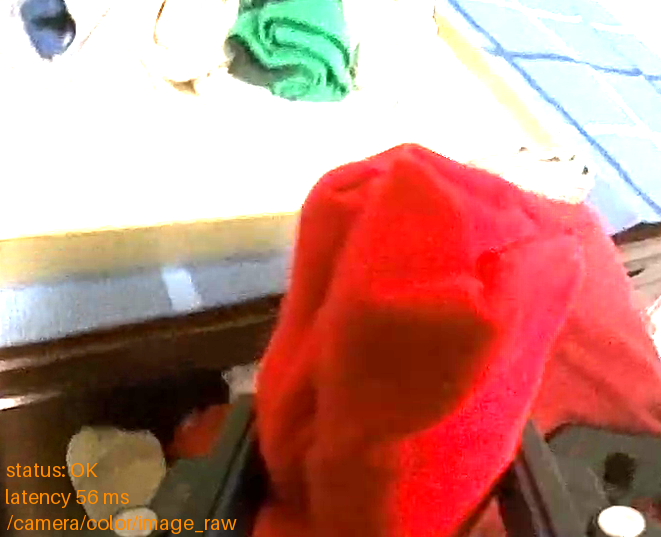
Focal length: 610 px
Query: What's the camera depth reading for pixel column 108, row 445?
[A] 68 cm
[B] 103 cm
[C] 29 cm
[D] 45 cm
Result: C
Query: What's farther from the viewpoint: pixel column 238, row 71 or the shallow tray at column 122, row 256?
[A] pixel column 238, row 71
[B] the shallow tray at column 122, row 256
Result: A
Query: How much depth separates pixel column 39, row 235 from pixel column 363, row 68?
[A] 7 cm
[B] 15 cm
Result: B
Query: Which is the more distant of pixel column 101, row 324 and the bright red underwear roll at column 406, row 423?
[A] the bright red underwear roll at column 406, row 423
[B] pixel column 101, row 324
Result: B
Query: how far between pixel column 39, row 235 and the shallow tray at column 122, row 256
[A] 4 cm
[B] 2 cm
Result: A
